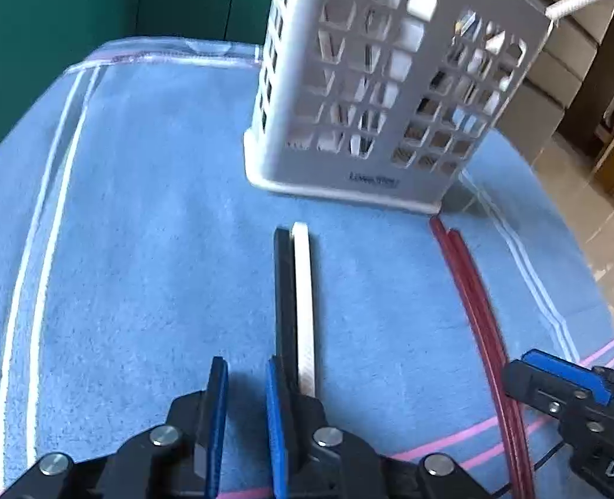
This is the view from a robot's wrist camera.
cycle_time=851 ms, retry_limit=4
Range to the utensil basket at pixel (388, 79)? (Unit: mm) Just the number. 157
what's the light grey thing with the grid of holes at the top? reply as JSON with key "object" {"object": "basket"}
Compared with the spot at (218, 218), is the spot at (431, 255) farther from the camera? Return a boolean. True
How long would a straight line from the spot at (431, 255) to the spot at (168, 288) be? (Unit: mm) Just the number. 151
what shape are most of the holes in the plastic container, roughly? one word square
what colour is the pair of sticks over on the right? The pair of sticks on the right is dark red.
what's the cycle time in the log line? The cycle time is 851 ms.
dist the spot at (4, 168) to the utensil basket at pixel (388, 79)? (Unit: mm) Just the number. 211
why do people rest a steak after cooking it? Resting lets the juices settle back into the meat so fewer run out when it's cut.
